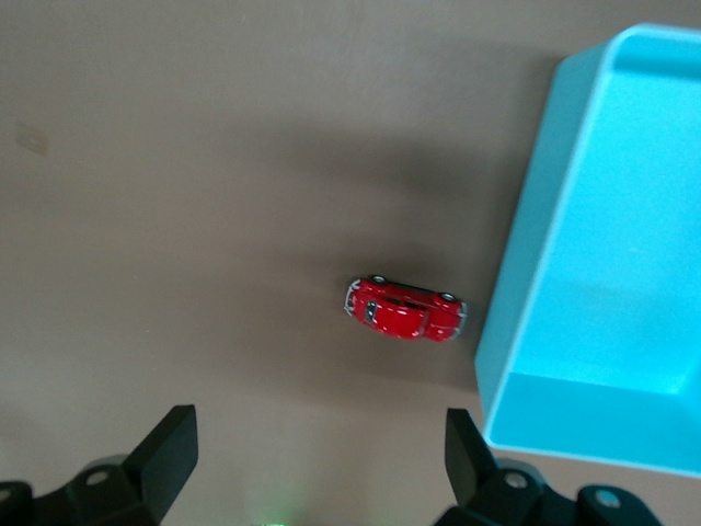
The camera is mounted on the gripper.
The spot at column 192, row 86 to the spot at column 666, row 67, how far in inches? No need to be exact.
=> ~15 inches
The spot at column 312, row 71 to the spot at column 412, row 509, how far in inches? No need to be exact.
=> ~21 inches
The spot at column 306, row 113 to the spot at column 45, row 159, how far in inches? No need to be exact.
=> ~10 inches
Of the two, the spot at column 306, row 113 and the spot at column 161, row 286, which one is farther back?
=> The spot at column 161, row 286 is farther.
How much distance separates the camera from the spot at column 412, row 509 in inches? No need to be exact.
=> The spot at column 412, row 509 sits about 21 inches away.
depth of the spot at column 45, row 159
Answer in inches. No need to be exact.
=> About 15 inches from the camera.
